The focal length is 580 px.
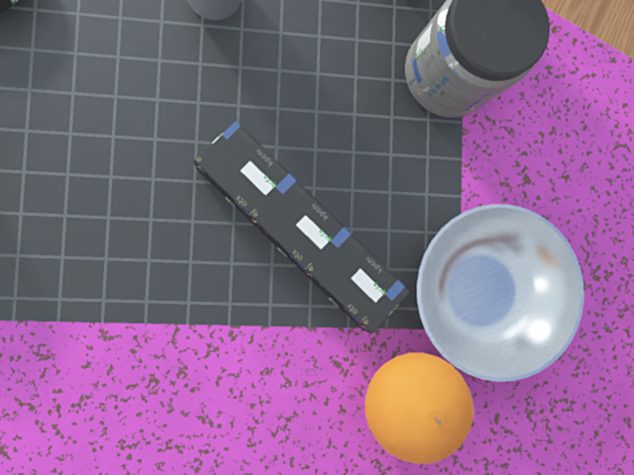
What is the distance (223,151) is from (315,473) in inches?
10.61

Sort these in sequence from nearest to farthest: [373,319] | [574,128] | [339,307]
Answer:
[373,319] → [339,307] → [574,128]

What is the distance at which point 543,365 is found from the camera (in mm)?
468

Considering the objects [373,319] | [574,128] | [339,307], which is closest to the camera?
[373,319]

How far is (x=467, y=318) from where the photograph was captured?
0.499 m

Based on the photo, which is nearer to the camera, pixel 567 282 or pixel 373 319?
pixel 373 319

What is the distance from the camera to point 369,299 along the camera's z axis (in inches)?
17.80

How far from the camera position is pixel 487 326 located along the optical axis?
1.644 feet

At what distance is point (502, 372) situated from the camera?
0.469 metres

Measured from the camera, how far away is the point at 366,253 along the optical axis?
1.489 feet

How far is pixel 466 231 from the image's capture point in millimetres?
489

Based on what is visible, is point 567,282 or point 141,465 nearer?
point 141,465

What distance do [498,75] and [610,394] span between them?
306mm

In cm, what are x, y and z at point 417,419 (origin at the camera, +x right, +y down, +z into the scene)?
(7.2, 13.0, 41.5)

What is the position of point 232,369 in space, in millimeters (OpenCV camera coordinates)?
(-69, 107, 472)

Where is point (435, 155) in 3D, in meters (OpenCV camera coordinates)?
(0.103, -0.071, 0.509)

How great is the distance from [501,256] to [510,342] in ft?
0.242

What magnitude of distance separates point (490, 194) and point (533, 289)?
0.296 feet

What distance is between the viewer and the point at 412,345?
495 mm

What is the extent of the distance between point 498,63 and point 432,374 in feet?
0.748

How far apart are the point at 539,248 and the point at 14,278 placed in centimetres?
42.7

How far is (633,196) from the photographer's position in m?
0.534
